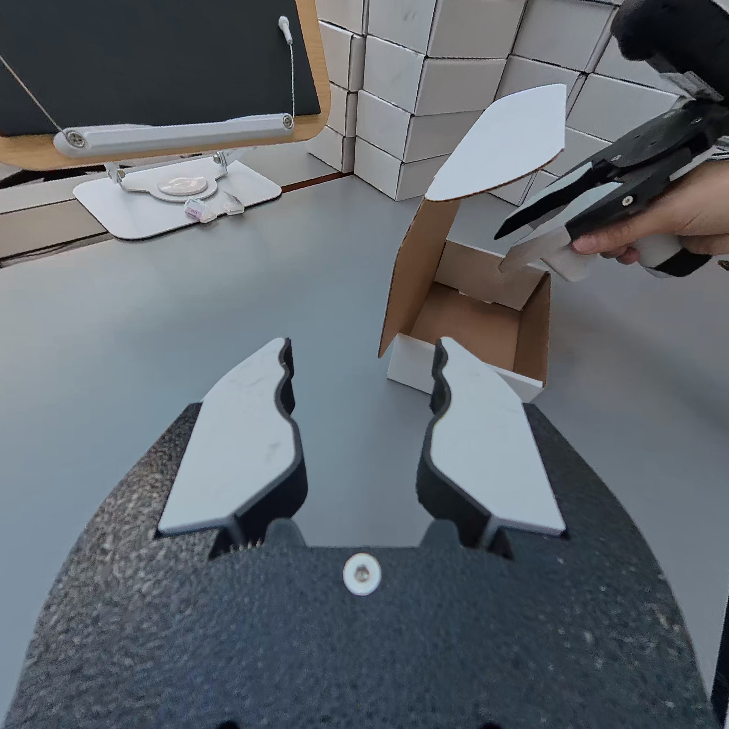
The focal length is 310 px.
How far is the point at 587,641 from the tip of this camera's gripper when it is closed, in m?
0.12

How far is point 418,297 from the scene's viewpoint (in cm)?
26.6

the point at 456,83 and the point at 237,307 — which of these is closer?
the point at 237,307

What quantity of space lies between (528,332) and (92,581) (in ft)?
1.02

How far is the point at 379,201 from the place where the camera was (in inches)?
18.30

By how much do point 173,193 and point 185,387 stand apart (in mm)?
307

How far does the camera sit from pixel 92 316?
10.72 inches

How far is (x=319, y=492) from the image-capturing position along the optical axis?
0.20 m

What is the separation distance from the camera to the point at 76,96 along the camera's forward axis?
0.25m

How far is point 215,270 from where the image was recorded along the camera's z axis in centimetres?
32.9

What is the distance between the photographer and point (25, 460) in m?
0.20

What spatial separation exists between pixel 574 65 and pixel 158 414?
59.1 centimetres

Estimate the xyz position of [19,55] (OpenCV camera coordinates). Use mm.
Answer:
(-255, -229, 226)

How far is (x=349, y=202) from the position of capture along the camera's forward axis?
0.46m

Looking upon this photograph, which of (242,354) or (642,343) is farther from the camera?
(642,343)

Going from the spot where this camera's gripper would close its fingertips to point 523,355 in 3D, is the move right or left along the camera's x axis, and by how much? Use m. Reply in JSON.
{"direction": "right", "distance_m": 0.140}

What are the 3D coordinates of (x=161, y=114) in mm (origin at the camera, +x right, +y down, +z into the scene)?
(-185, -227, 279)

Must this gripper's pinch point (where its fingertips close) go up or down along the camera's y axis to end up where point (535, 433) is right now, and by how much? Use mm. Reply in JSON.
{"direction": "down", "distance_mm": 29}

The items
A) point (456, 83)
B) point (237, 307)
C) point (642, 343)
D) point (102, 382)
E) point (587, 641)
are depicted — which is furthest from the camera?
point (456, 83)

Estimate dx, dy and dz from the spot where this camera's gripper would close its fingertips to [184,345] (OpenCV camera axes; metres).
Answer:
(-0.154, -0.005, 0.120)

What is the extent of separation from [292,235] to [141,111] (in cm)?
16.9

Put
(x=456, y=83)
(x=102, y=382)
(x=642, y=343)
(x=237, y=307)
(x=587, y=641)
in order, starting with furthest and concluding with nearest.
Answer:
(x=456, y=83)
(x=642, y=343)
(x=237, y=307)
(x=102, y=382)
(x=587, y=641)

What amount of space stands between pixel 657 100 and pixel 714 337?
27.5 centimetres

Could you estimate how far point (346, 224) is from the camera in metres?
0.41

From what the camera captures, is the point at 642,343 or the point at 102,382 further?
the point at 642,343

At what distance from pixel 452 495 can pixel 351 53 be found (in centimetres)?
54.1

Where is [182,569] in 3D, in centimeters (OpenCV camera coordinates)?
(-3.1, 3.5, 5.3)
